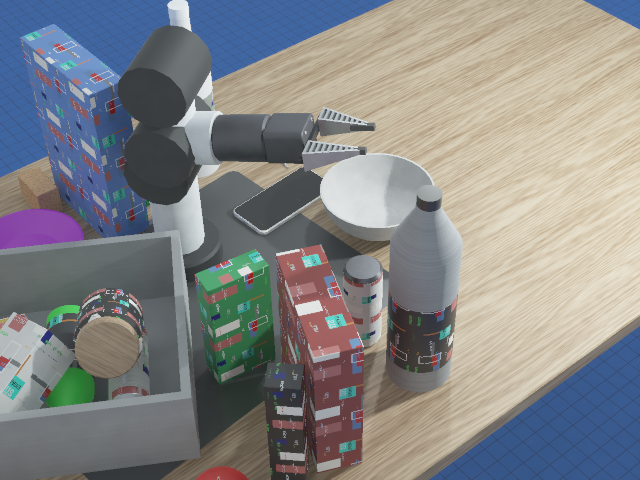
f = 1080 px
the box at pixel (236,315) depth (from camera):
1.39 meters.
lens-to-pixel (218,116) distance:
1.44 meters.
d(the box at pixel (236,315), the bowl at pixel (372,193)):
0.42 meters.
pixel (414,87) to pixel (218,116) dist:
0.61 meters.
